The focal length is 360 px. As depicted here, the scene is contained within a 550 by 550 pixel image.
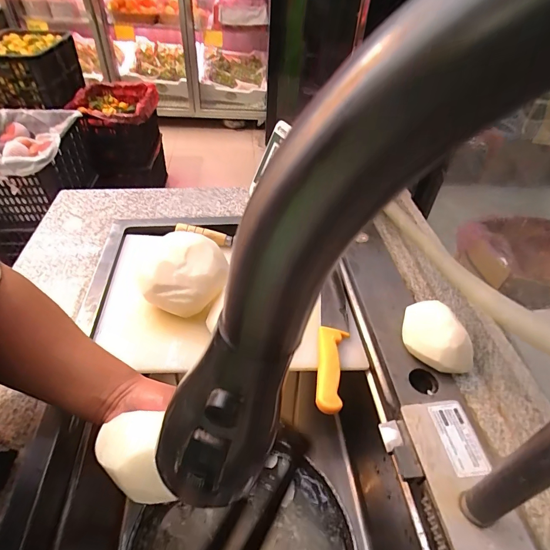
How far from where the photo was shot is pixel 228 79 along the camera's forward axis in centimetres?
233.6

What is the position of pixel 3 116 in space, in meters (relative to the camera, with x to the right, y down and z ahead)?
(-1.162, -0.678, 1.540)

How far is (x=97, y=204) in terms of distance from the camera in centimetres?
67.0

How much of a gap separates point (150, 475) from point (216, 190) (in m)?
0.549

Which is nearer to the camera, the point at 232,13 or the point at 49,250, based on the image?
the point at 49,250

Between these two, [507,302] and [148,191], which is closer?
[507,302]

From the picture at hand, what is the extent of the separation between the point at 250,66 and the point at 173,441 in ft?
8.203

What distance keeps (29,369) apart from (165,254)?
0.671ft

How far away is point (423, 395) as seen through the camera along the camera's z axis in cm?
41.3

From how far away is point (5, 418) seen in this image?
1.240 feet

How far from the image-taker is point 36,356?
0.334m

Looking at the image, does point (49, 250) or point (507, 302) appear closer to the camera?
point (507, 302)

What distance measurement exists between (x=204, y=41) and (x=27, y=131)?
1.282m

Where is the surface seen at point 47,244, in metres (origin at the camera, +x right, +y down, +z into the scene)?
(-0.372, -0.050, 0.585)

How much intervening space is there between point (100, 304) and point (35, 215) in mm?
1170

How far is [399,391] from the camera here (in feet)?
1.373

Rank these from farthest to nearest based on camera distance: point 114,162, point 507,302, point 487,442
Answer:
point 114,162 > point 487,442 > point 507,302

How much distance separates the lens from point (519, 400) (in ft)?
1.226

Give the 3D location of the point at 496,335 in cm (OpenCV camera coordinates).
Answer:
(25.3, 6.9, 40.9)

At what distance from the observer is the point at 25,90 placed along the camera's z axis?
1530 mm

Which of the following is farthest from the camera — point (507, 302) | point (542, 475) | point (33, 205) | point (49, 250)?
point (33, 205)

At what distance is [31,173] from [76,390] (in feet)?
4.112

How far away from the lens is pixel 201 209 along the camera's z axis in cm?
67.5
